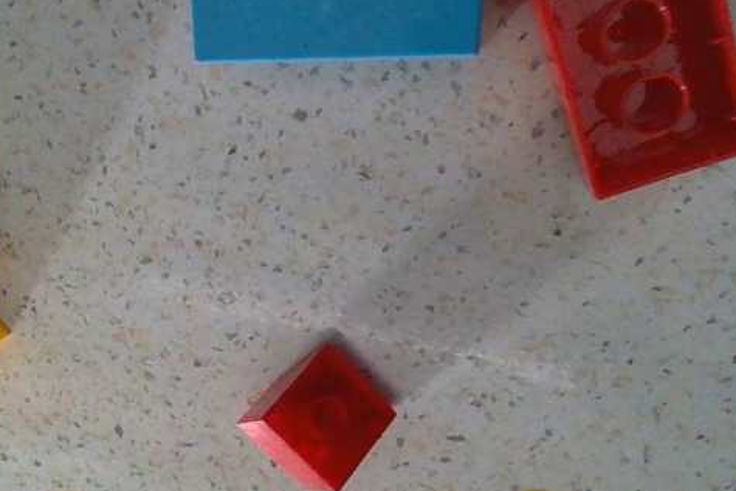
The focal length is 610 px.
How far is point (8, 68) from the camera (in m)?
0.189
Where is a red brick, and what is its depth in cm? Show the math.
Pixel: (319, 415)
Endpoints: (280, 465), (367, 372)
Apparent size = √((367 - 280)² + (465 - 372)²) = 127 px
Actual size ≈ 3.9 cm
Depth = focal length × actual size / apparent size = 610 × 3.9 / 127 = 18.7 cm
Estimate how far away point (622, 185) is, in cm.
13.3
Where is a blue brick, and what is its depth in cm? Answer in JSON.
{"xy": [335, 0], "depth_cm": 12.8}
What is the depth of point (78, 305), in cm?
21.6
